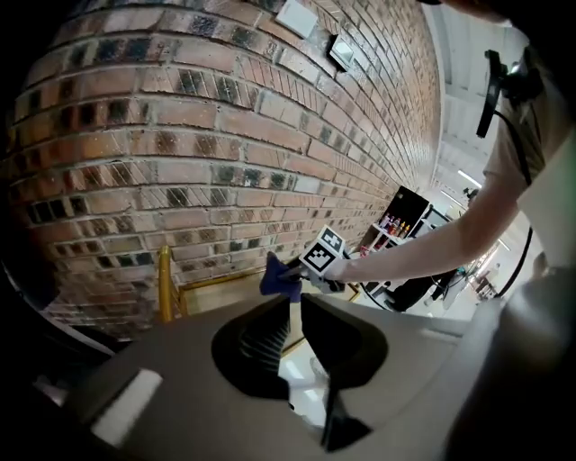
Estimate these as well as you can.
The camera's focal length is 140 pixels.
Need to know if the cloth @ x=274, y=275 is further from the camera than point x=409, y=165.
no
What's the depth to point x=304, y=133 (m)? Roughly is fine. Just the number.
0.33
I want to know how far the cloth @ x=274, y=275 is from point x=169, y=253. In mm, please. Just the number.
289
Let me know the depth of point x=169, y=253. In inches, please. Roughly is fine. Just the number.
11
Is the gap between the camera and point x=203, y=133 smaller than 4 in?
no
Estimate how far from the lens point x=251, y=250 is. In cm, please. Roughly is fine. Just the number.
51
